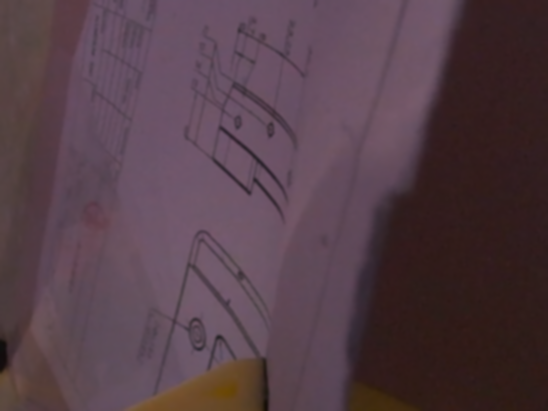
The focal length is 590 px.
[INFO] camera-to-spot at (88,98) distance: 21 centimeters
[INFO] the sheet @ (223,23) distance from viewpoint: 14 centimeters
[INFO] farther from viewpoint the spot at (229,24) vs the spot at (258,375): the spot at (229,24)
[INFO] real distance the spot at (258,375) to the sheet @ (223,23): 9 centimeters
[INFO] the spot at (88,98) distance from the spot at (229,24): 9 centimeters
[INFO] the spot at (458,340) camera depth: 9 centimeters
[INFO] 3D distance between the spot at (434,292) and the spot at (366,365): 2 centimeters
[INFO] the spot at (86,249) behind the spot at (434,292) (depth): 12 centimeters
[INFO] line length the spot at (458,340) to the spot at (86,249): 15 centimeters
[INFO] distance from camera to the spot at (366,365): 10 centimeters
